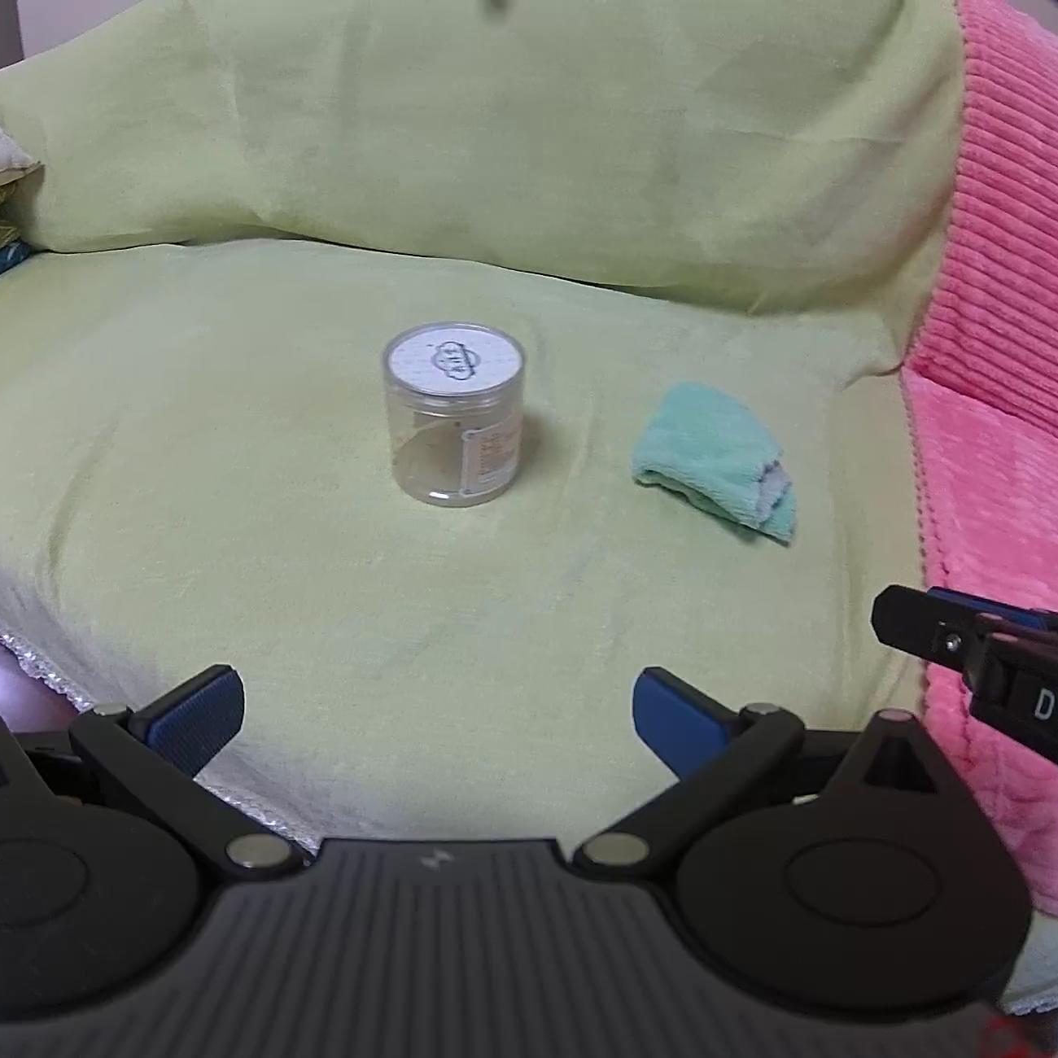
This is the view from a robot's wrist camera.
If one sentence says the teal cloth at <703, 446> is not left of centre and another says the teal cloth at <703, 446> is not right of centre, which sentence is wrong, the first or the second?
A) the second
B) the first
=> A
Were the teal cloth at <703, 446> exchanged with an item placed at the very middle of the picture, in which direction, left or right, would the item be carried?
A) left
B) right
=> B
